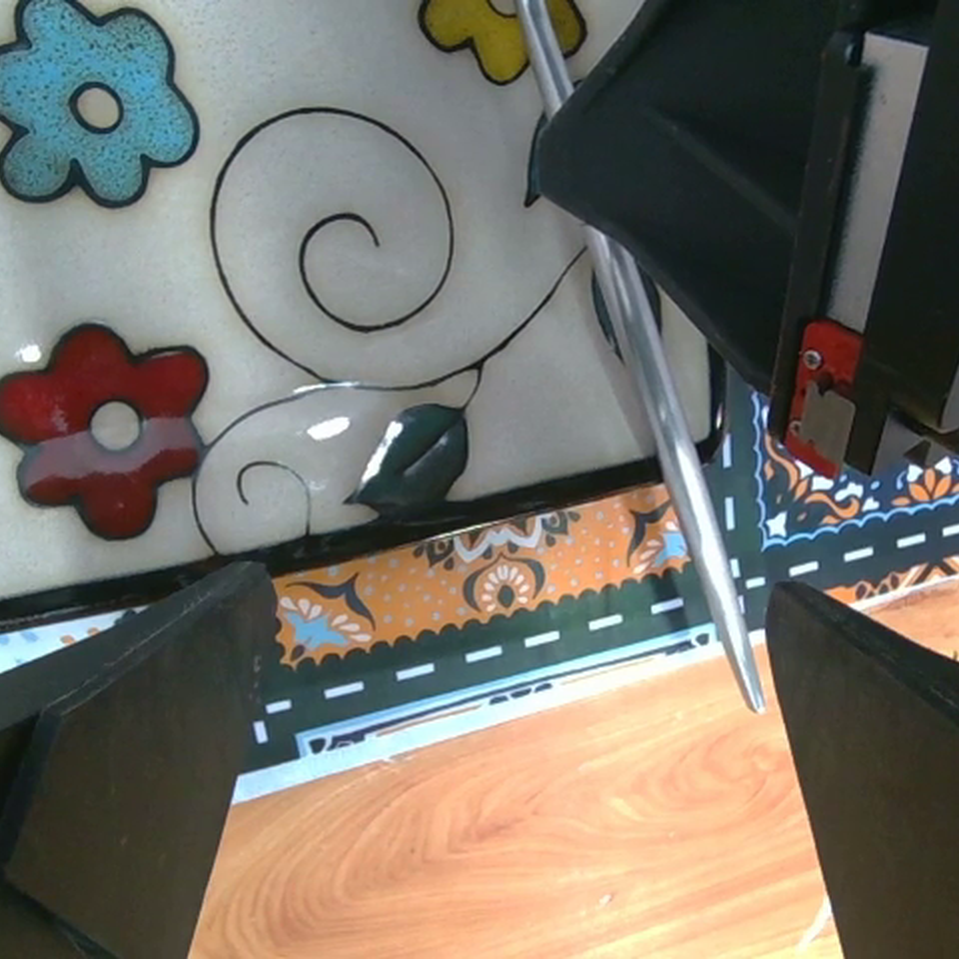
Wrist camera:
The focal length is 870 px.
Q: Does the hand's line of travel pass the square flowered plate @ (124, 274) at a distance of 50 mm or less?
A: nope
Q: What distance is the square flowered plate @ (124, 274) from the camera at?
A: Around 159 mm.
